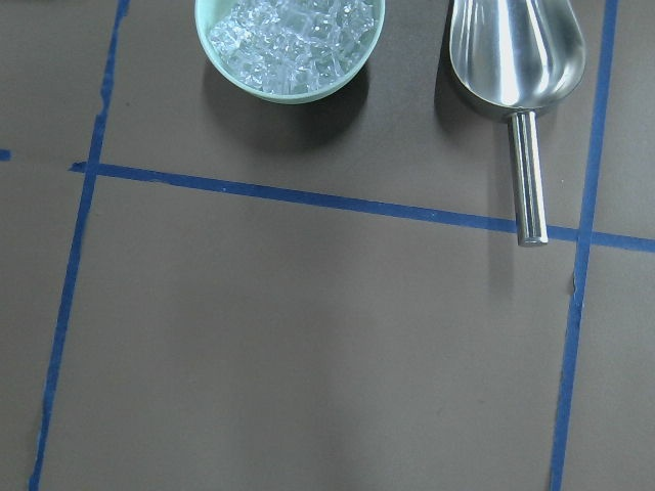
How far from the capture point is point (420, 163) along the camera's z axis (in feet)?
1.249

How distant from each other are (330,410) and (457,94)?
0.895 ft

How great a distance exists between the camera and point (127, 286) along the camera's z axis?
0.385m

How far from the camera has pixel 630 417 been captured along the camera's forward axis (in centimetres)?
36.0

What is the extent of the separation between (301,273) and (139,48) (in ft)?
0.767

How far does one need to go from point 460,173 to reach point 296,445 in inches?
9.88

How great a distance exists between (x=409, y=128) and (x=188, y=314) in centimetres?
23.3

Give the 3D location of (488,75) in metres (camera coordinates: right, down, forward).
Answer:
(0.121, -0.128, 0.359)

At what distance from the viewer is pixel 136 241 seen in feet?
1.269

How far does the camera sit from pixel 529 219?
31.8cm

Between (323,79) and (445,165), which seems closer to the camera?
(323,79)

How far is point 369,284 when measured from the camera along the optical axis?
376 millimetres

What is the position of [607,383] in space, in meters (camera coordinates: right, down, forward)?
(0.214, 0.107, 0.363)

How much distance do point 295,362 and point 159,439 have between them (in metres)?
0.124

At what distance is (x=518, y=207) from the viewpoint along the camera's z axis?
0.324 meters

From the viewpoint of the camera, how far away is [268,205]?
0.384 m

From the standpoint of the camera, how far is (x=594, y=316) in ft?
1.203

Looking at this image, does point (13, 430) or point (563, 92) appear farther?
point (13, 430)

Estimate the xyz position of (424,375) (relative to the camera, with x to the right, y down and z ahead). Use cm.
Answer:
(7.4, 10.3, 36.9)

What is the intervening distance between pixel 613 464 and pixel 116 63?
51.1cm
